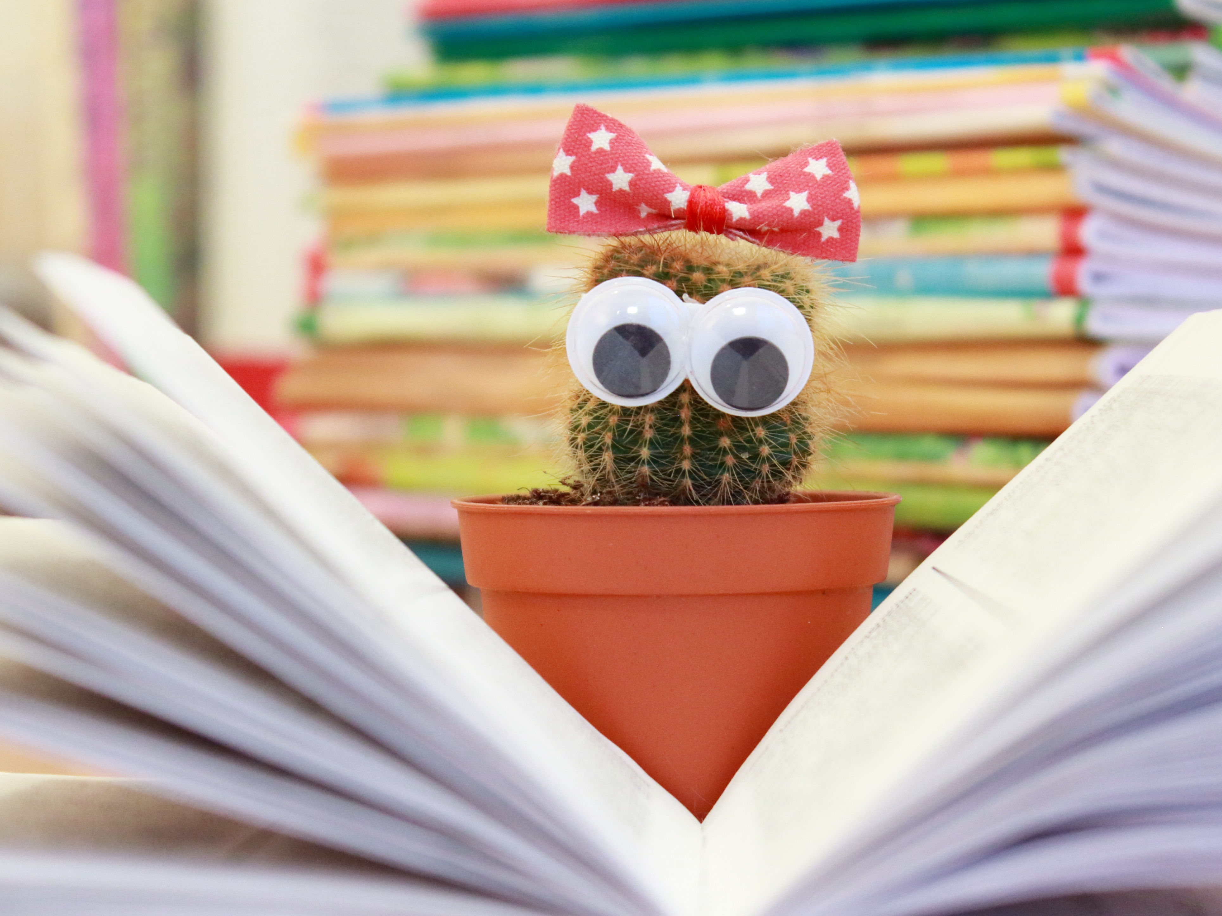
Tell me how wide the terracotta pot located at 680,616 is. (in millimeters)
54
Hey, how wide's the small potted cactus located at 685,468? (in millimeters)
63
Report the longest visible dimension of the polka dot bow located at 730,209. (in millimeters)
47
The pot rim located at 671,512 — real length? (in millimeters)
66
